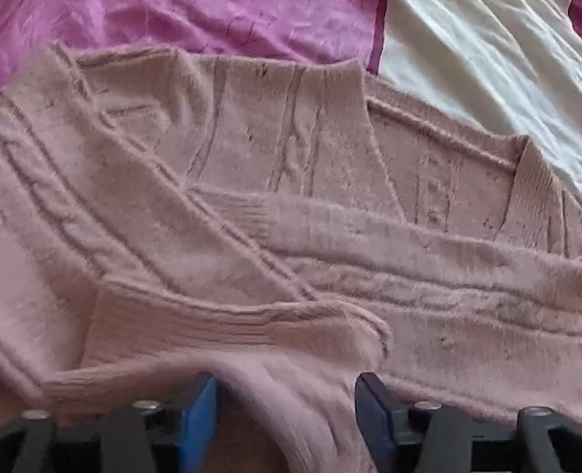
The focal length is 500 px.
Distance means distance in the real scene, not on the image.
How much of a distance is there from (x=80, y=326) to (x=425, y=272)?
0.639 ft

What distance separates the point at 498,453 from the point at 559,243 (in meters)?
0.319

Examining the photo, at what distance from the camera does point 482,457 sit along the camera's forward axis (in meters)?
0.088

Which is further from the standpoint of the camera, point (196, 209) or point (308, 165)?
point (308, 165)

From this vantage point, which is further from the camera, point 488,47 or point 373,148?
point 488,47

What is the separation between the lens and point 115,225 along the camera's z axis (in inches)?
9.27

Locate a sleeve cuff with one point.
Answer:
(299,387)

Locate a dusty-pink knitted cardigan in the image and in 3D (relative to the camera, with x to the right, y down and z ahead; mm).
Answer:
(279, 198), at (-7, -22, 283)

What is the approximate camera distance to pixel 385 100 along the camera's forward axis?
35.6 centimetres

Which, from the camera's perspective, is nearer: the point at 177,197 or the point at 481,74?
the point at 177,197

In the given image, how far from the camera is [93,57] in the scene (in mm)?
287

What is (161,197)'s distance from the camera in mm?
247

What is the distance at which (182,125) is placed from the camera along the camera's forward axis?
0.947 feet

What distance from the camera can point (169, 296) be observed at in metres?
0.219

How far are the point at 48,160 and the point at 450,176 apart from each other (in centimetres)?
26.4

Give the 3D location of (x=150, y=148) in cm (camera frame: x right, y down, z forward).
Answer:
(-7.9, -5.0, 27.3)

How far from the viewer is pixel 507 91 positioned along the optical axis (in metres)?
0.426

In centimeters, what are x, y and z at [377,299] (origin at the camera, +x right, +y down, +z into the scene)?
(4.8, 3.5, 27.4)

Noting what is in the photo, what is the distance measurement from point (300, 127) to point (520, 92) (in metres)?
0.260
